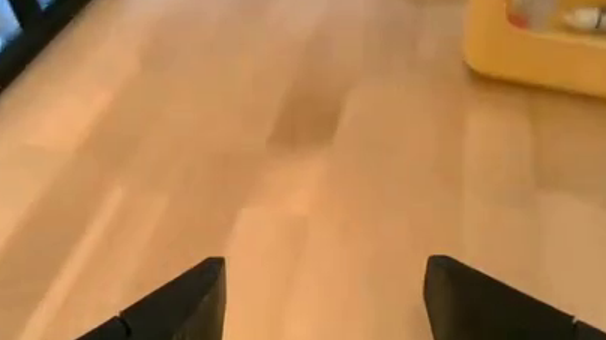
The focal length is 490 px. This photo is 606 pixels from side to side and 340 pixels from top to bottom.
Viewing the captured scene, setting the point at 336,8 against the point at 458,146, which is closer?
the point at 458,146

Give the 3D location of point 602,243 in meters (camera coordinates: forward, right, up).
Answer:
(0.303, 0.181, -0.045)

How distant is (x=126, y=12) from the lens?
1.588ft

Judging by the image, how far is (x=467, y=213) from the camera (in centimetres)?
31.8

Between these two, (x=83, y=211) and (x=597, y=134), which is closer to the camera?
(x=83, y=211)

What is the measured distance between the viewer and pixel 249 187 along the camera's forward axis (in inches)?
12.99

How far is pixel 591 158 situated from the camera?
0.352 m

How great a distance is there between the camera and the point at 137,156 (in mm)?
349

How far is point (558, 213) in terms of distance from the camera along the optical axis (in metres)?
0.319

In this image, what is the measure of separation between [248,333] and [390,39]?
301mm

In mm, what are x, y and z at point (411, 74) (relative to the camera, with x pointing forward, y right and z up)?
(415, 89, 79)

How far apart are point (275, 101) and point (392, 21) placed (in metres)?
0.156

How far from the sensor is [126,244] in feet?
0.972

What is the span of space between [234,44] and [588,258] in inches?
12.70

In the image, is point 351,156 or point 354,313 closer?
point 354,313

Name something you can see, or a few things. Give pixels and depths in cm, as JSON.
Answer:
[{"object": "tan tray", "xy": [581, 48], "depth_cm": 35.7}]

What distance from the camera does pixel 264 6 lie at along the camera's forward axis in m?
0.490

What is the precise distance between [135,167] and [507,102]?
0.287m
